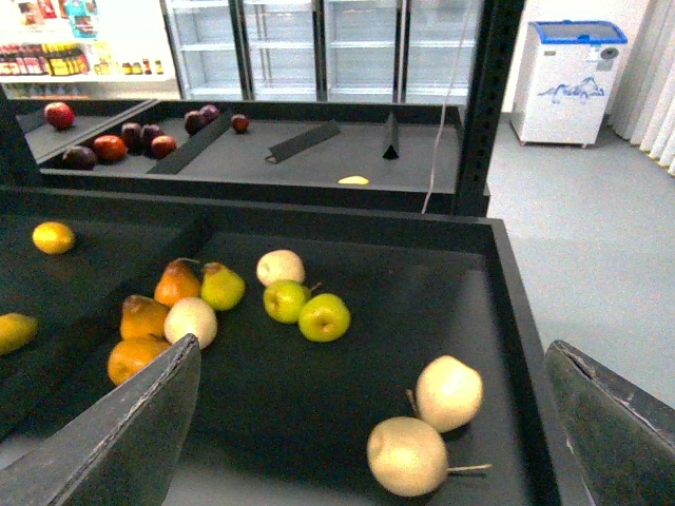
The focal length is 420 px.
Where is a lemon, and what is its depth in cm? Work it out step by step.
Position in the image: (53, 237)
Edge pixels: (53, 220), (53, 254)
Size in the image = 254 - 220 = 34 px
Real size ≈ 7.2 cm
Distance = focal length · real size / size in the image = 420 · 7.2 / 34 = 88.9 cm
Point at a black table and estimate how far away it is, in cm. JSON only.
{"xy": [464, 306], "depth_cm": 72.7}
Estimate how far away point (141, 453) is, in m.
0.075
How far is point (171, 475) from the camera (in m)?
0.087
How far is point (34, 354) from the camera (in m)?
0.597
